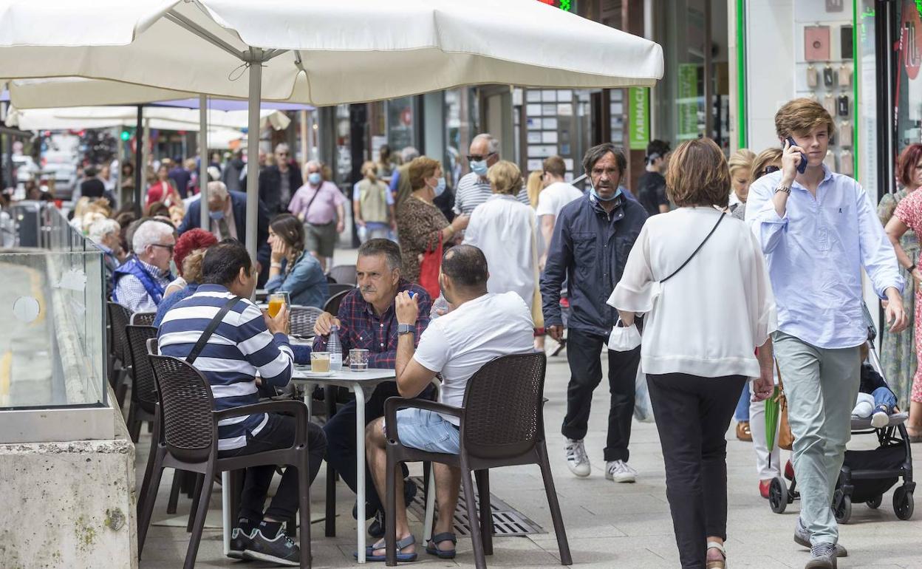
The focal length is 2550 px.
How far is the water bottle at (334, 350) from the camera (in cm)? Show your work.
Edge pixels: (332, 324), (339, 370)
Actual span ≈ 21.5 cm
Span in pixels = √((339 − 332)² + (370 − 324)²) = 47 px
Distance from the camera = focal length × actual span / span in pixels = 2550 × 21.5 / 47 = 1166.5 cm
